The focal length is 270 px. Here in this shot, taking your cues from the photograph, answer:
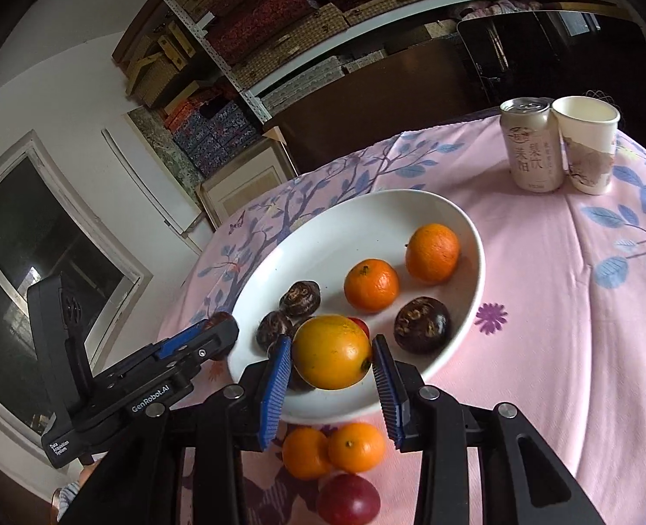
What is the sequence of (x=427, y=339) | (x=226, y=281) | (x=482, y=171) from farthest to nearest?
(x=226, y=281), (x=482, y=171), (x=427, y=339)

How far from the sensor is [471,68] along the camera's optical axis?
2.207 ft

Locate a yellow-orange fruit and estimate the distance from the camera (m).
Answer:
[331,352], 0.108 m

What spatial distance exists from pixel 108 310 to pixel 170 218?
24.26 inches

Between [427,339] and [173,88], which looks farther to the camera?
[173,88]

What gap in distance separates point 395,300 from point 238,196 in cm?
129.0

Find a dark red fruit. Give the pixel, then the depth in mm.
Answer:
[348,500], 103 mm

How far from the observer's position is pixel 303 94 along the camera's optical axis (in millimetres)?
1019

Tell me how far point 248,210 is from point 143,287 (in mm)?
973

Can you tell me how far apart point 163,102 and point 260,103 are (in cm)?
73.5

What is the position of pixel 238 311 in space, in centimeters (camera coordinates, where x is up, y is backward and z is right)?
(-5.5, -29.0, -9.6)

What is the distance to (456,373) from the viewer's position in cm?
15.4

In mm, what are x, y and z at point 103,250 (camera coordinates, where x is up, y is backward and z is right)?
(76, -1054, -1144)

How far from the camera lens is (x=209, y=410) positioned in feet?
0.210

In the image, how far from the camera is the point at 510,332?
0.484ft

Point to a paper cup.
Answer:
[588,145]

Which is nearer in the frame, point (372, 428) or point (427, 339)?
point (372, 428)

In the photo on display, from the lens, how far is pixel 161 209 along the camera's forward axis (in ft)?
4.227

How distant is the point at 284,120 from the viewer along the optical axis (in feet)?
3.545

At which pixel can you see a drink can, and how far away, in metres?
(531, 145), 0.176 metres

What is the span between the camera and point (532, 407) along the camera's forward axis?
0.105 meters
